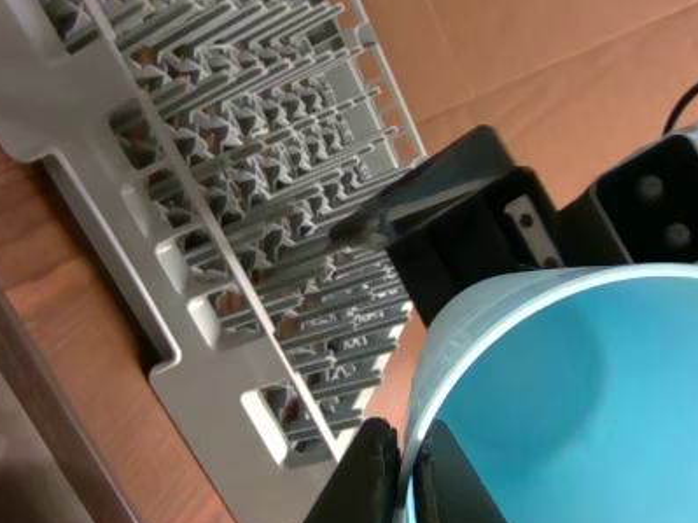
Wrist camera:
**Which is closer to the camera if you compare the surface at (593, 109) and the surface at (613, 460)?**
the surface at (613, 460)

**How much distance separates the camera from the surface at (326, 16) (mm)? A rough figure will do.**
714 mm

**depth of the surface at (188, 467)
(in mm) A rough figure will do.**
402 mm

